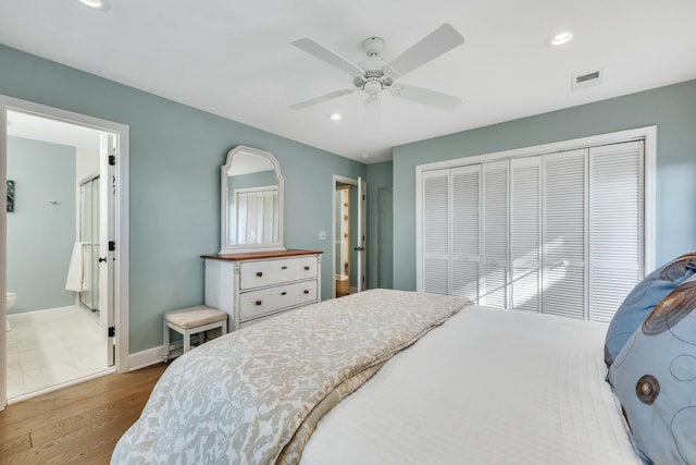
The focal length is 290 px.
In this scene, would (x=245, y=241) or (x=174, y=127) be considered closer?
(x=174, y=127)

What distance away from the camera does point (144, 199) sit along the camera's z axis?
260 centimetres

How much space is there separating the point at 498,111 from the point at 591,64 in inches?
35.1

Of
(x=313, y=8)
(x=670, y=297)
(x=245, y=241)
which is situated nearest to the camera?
(x=670, y=297)

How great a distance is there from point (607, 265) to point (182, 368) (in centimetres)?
357

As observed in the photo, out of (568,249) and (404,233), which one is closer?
(568,249)

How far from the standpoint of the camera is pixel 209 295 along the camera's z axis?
9.64 feet

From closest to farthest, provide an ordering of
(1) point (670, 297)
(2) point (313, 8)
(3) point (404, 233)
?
1. (1) point (670, 297)
2. (2) point (313, 8)
3. (3) point (404, 233)

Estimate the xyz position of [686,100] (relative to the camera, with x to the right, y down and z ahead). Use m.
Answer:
(2.86, -1.11, 2.48)

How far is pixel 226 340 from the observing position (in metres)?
1.25

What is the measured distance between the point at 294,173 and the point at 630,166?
3574 millimetres

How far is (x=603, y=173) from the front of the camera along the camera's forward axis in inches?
112

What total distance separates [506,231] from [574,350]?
2.33m

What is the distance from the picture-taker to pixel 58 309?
13.7 ft

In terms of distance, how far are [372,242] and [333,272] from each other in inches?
43.0

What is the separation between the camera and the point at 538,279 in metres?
3.18

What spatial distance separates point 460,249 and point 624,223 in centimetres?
153

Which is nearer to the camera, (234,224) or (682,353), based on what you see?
(682,353)

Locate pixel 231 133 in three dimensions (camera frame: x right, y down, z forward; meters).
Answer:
(-1.29, -1.09, 3.24)

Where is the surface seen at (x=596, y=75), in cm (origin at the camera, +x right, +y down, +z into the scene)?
(198, -125, 234)

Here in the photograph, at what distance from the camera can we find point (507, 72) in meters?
2.29

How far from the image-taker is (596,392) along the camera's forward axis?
903 millimetres

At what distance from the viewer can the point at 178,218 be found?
2822 mm
